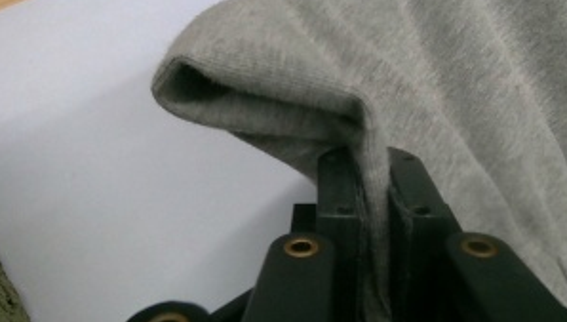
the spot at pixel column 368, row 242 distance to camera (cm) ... 9
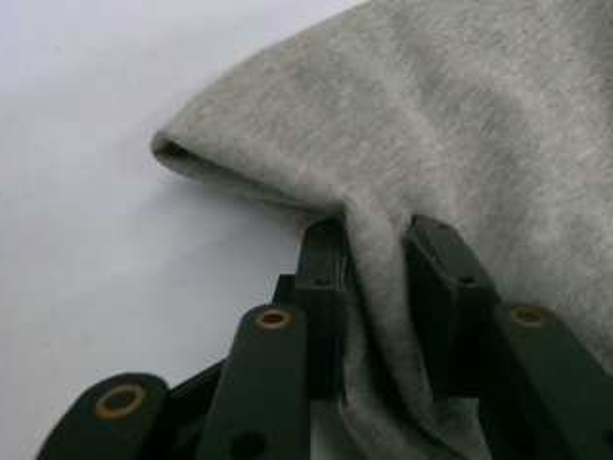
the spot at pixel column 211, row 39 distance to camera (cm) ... 13
